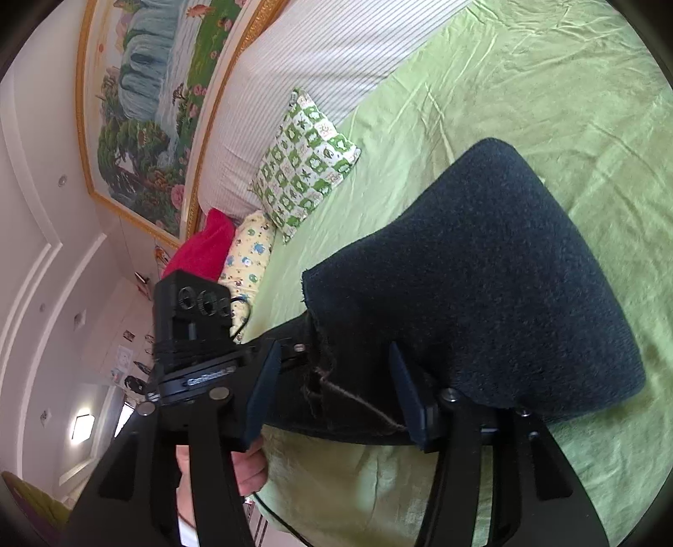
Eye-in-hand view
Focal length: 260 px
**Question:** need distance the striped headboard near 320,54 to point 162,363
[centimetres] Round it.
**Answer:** ~59 centimeters.

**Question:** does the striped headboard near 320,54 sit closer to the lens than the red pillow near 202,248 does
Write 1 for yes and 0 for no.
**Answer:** 1

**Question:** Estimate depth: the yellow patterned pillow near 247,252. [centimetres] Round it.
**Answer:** ~76 centimeters.

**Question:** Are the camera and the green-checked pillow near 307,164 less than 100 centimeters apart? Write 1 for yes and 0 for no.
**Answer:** 1

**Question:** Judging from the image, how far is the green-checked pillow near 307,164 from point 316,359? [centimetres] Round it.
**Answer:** ~47 centimeters.

